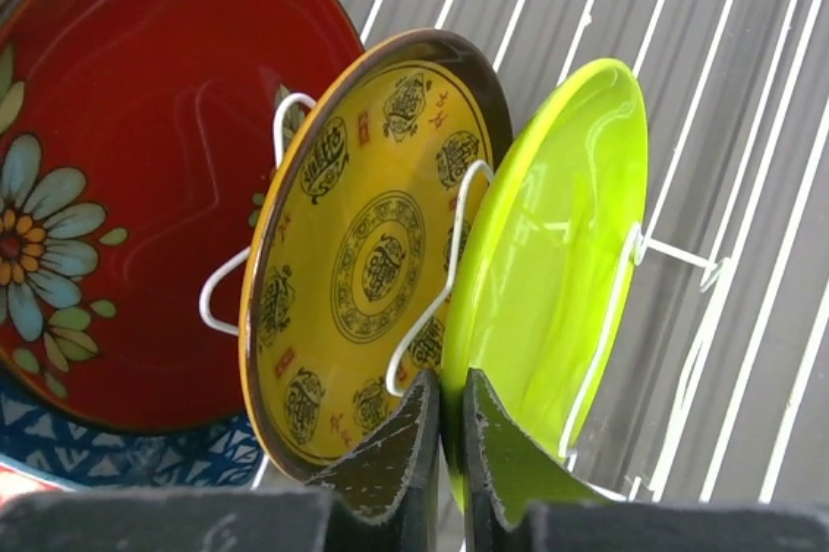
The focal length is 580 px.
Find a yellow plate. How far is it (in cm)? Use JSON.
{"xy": [349, 248], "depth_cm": 17.8}
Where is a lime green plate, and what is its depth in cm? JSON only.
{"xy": [545, 268], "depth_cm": 19.4}
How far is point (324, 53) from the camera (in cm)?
19.9
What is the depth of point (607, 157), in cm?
19.4
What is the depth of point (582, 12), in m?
0.28
